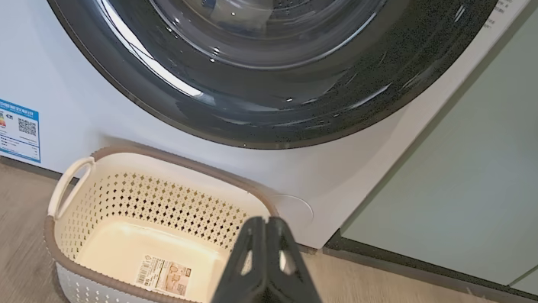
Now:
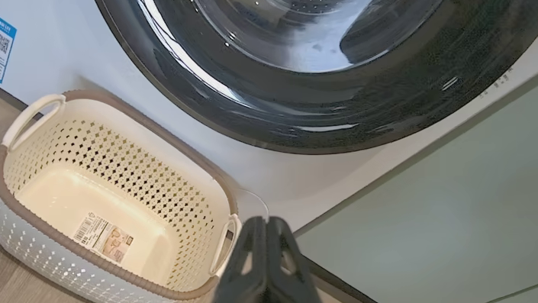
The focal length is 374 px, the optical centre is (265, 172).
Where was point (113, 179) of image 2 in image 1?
[159, 220]
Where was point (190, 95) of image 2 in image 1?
[199, 121]
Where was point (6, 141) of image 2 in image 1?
[51, 211]
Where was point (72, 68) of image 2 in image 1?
[94, 130]
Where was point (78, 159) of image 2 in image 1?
[123, 210]
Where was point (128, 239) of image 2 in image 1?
[187, 271]
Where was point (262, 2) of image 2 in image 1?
[241, 12]
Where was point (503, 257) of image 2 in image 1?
out of view
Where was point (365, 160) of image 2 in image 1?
[394, 126]
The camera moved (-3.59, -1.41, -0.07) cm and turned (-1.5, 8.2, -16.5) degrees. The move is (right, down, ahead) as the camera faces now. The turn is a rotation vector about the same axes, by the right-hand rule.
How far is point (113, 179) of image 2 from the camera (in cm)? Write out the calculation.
Match in image 1: (159, 220)
Lens distortion: small
Without the rotation = (159, 220) rotated by (1.5, -8.2, 16.5) degrees = (91, 171)
Parallax in x = 91 − 113 = -22 px
Pixels from centre = 91 − 265 = -174 px
Depth = (focal length × move right − pixels from centre × move ahead) ÷ parallax = (374 × (-3.59) − (-174) × (-0.07)) ÷ (-22) = (-1342.66 − 12.18) ÷ (-22) = -1354.84 ÷ (-22) = 61.6 cm
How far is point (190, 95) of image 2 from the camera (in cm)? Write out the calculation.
Match in image 1: (199, 121)
Lens distortion: small
Without the rotation = (199, 121) rotated by (1.5, -8.2, 16.5) degrees = (162, 84)
Parallax in x = 162 − 190 = -28 px
Pixels from centre = 162 − 265 = -103 px
Depth = (focal length × move right − pixels from centre × move ahead) ÷ parallax = (374 × (-3.59) − (-103) × (-0.07)) ÷ (-28) = (-1342.66 − 7.21) ÷ (-28) = -1349.87 ÷ (-28) = 48.2 cm
